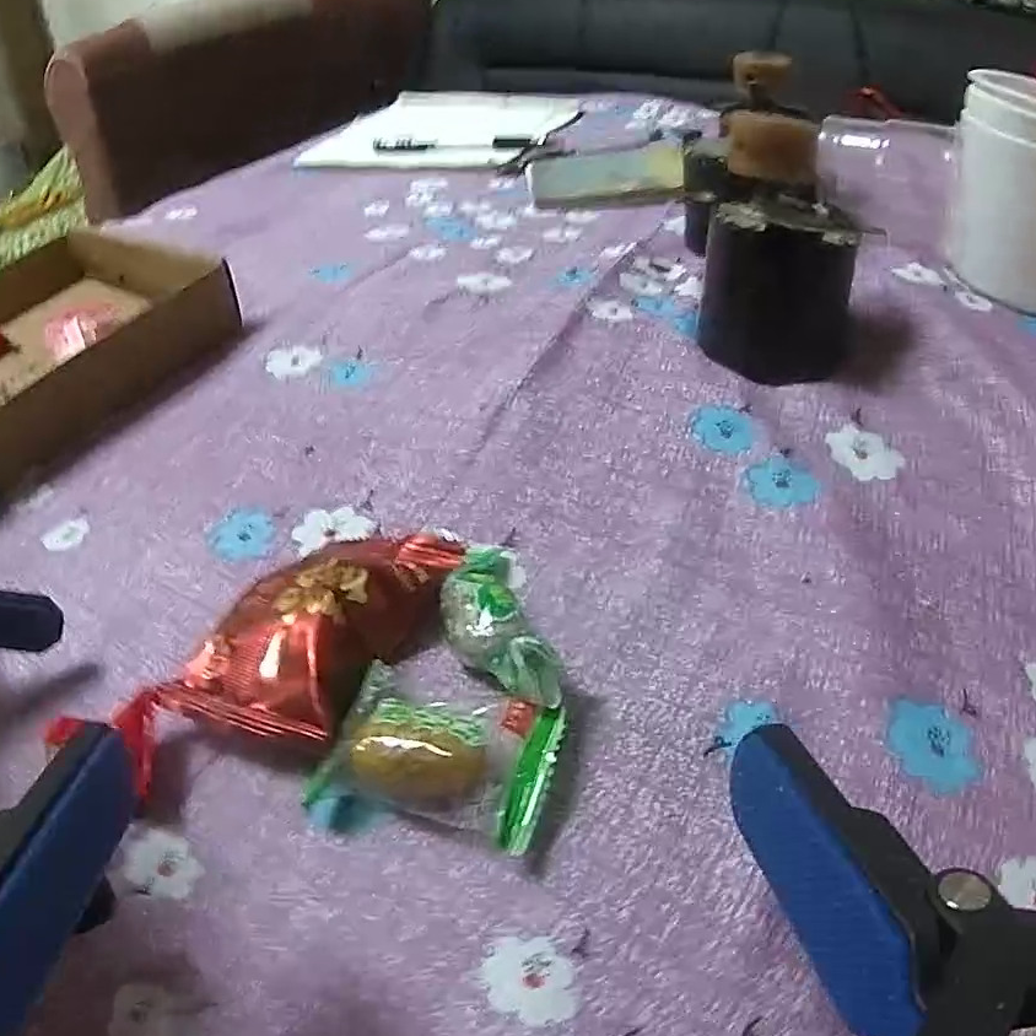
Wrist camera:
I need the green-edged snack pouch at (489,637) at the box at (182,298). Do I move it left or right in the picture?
left
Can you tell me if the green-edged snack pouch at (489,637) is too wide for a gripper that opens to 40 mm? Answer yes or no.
No
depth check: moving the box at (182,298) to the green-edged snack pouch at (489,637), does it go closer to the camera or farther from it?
closer
